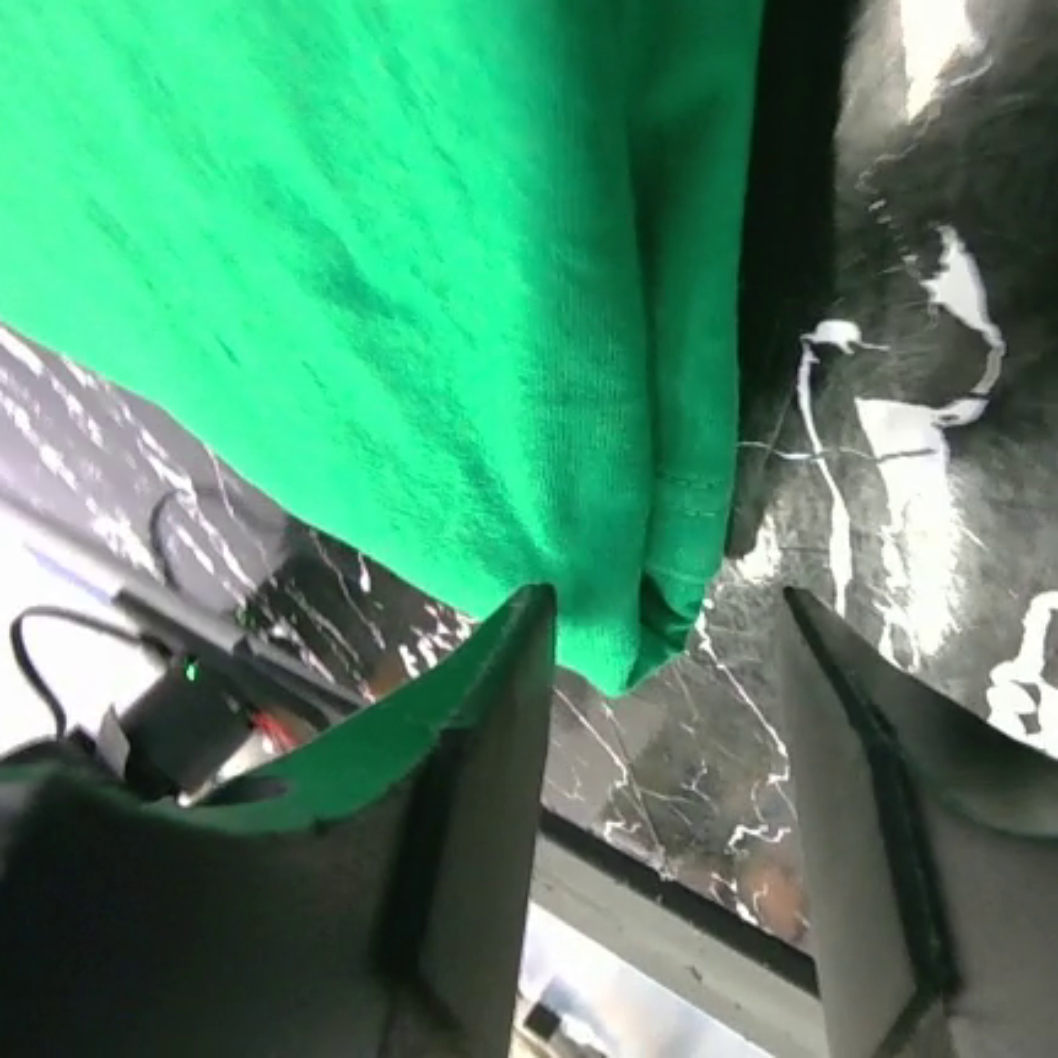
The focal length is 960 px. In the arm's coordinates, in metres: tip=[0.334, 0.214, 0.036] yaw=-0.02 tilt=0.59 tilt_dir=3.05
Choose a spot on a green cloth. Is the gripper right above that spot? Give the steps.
Green cloth: at (362, 168)
Spot straight below the gripper: (674, 590)
Gap right in the picture ≈ -0.036 m
Gap up in the picture ≈ 0.066 m
Picture right, in the arm's axes = (cos(yaw), sin(yaw)) = (cos(-0.02), sin(-0.02)) = (1.000, -0.020)
Picture up, in the arm's axes = (-sin(yaw), cos(yaw)) = (0.020, 1.000)
Move = gap right × picture right + gap up × picture up = -0.036 × (1.000, -0.020) + 0.066 × (0.020, 1.000) = (-0.035, 0.067) m
Goal = tip + move = (0.334, 0.214) + (-0.035, 0.067) = (0.299, 0.281) m
Length of the move = √((-0.035)² + 0.067²) = 0.076 m
Lined up (within 0.02 m)? 0.076 ≥ 0.02, so no
